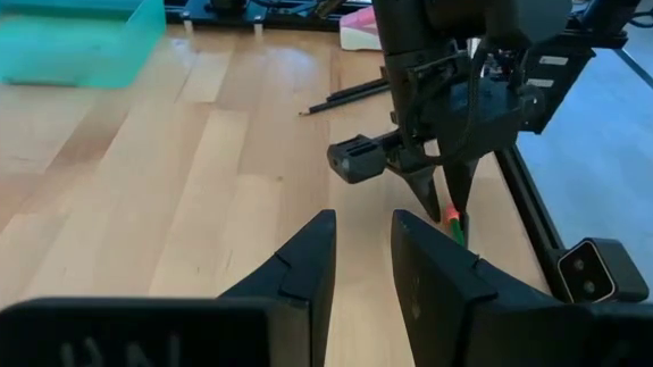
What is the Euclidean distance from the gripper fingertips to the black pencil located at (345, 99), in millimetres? Something like 369 mm.
